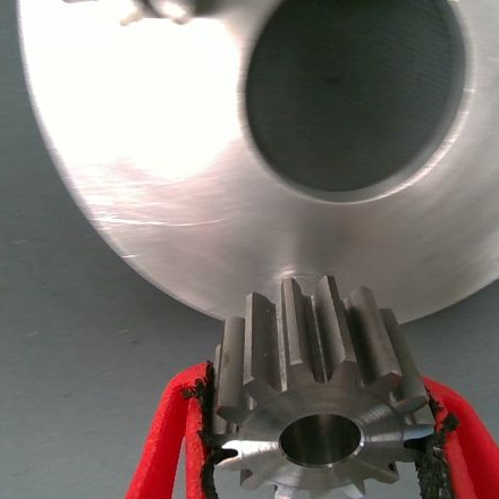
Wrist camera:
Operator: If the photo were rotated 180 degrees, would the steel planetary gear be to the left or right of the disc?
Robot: left
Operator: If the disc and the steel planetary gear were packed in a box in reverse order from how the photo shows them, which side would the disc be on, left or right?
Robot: right
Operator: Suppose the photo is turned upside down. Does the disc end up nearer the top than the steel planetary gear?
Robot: no
